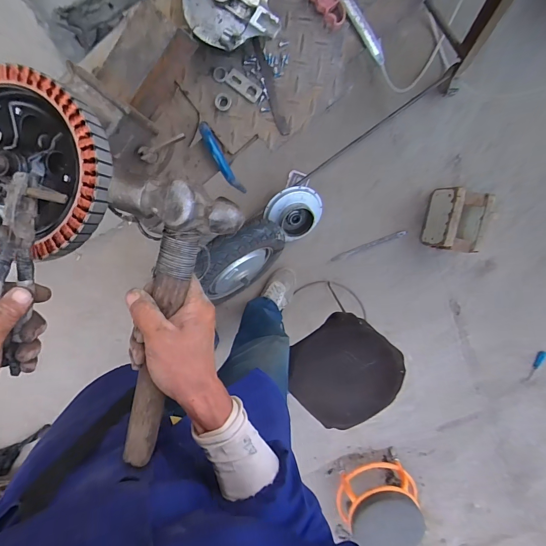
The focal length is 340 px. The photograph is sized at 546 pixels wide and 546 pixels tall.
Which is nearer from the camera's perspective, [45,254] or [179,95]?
[45,254]

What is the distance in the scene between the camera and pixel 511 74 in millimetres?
1150

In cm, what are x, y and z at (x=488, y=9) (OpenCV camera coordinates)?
(55.1, -67.2, 86.8)

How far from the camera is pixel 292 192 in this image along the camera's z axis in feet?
4.009

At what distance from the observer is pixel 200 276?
973 millimetres

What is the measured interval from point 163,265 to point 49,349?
1542 millimetres

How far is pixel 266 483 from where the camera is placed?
1.175ft

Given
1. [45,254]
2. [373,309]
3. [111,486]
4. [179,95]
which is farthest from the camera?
[373,309]

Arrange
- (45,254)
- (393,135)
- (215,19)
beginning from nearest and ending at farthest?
(45,254) < (215,19) < (393,135)

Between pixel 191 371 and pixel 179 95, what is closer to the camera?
pixel 191 371

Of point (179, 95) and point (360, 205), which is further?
point (360, 205)

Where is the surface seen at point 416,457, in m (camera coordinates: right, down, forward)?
(0.757, 0.976, 1.799)

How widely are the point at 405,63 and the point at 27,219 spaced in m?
1.389

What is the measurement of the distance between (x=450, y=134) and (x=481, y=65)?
0.237 metres

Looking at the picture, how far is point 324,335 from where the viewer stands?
1005 mm

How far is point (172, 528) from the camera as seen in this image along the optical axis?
0.248 metres

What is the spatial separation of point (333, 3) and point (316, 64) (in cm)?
8.4

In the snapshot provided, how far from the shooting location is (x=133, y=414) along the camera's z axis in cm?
36.5

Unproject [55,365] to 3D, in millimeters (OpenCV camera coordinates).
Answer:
(-991, 422, 1552)

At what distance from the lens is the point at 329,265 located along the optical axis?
1.422 meters

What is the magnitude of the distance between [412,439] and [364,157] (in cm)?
146.5

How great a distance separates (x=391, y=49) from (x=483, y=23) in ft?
1.425

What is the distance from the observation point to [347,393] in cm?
104.1
